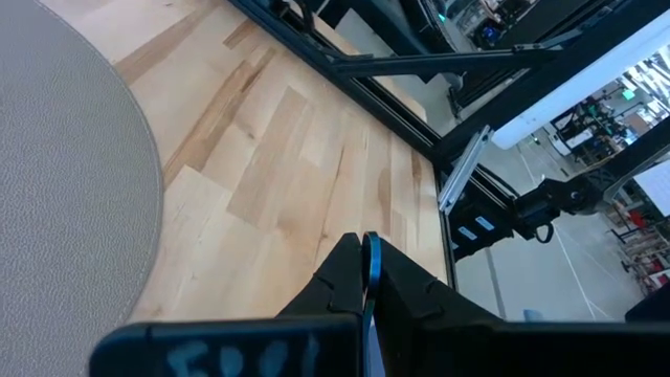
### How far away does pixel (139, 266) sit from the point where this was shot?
Somewhere near 20.3 centimeters.

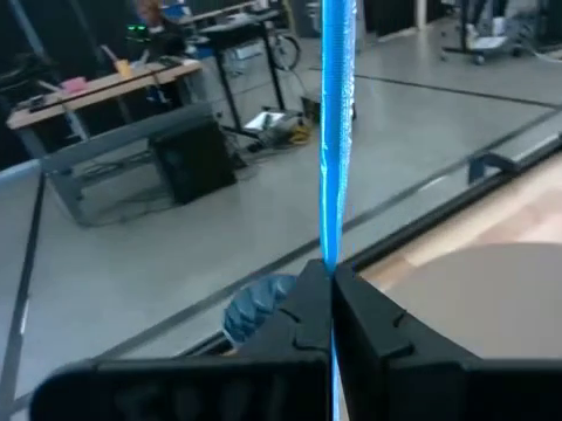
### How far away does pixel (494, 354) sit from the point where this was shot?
Somewhere near 36.3 centimeters.

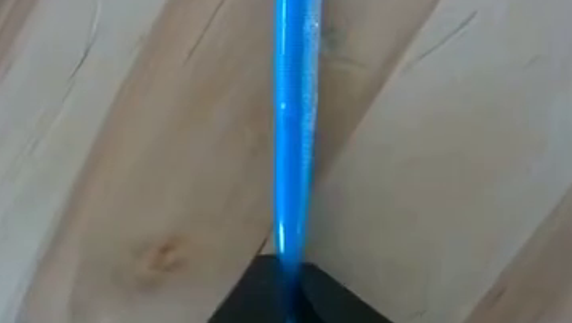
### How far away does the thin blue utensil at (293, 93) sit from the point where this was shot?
Somewhere near 7.4 centimeters.

